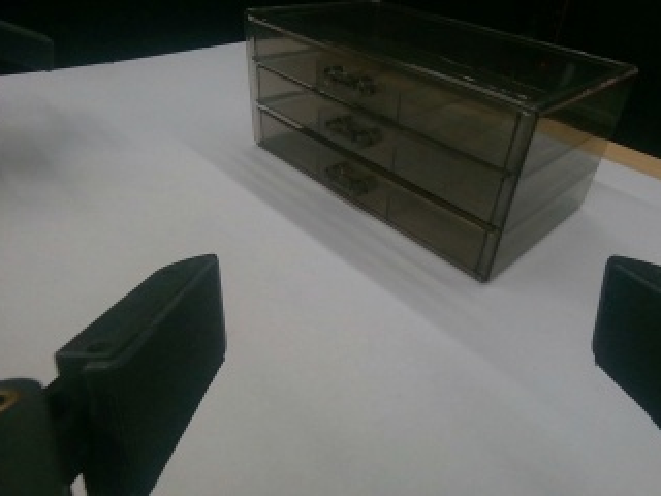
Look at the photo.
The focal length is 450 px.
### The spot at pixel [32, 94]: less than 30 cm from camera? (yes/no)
no

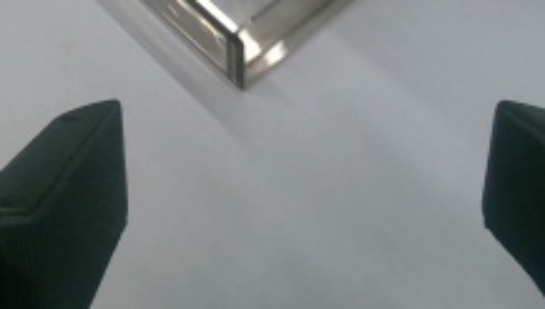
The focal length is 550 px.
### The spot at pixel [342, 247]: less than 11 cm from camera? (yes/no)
no

